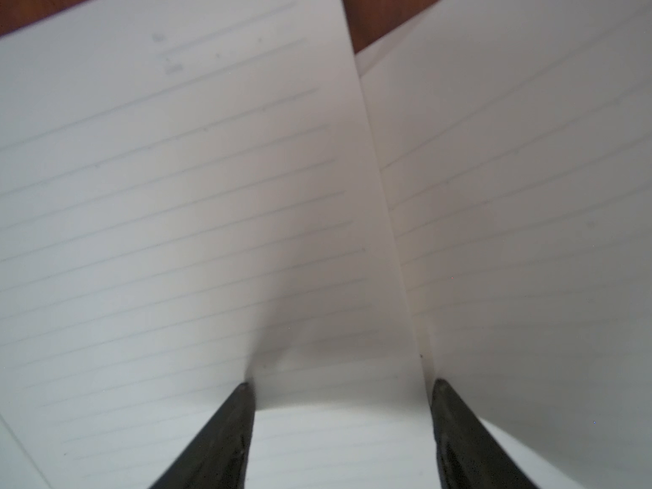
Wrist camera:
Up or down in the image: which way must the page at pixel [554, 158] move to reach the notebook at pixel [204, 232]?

Down.

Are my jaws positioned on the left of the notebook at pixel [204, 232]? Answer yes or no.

No.

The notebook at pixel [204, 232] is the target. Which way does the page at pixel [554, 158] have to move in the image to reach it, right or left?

Left.

